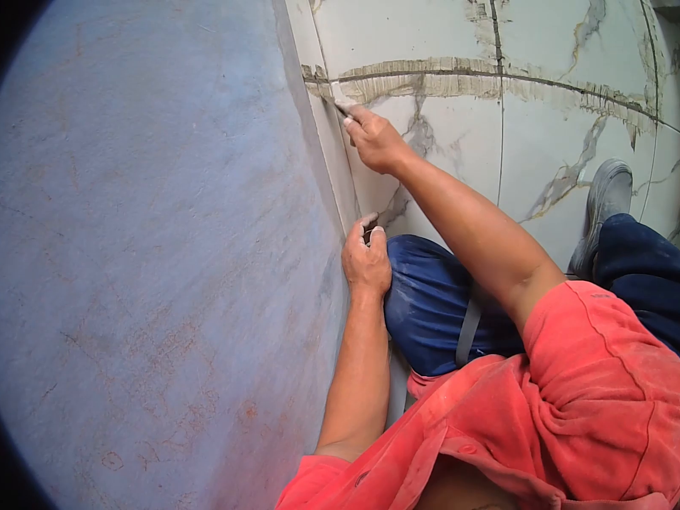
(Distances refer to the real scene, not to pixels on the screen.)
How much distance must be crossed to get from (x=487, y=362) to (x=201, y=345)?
303 mm

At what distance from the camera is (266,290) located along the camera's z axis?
0.251 m

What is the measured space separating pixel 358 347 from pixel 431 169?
0.846 ft

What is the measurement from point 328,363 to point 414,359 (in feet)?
0.524

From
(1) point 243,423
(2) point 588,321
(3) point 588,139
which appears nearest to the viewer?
(2) point 588,321

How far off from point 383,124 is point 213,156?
0.244 meters

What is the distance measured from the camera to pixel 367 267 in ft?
1.198

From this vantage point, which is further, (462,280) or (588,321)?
(462,280)

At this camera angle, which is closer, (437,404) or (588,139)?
(437,404)

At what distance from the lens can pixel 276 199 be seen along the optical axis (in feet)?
0.894

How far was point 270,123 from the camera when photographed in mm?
253

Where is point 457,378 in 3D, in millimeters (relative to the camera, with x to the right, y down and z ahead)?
(128, 139, 248)

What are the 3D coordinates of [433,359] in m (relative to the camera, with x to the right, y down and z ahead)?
(0.150, 0.172, 0.386)

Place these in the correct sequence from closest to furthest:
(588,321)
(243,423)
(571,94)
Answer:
(588,321) → (243,423) → (571,94)

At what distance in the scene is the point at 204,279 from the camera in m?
0.181

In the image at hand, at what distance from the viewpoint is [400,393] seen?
0.542 meters

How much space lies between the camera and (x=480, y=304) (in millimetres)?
348

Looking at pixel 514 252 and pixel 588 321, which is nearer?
pixel 588 321

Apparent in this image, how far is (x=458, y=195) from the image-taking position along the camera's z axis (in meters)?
0.289

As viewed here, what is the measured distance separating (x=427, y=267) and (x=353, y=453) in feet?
0.953

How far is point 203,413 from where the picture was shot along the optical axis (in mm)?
155

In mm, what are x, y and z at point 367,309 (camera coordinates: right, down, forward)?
(37, 76, 359)

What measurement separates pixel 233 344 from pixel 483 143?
0.454 metres
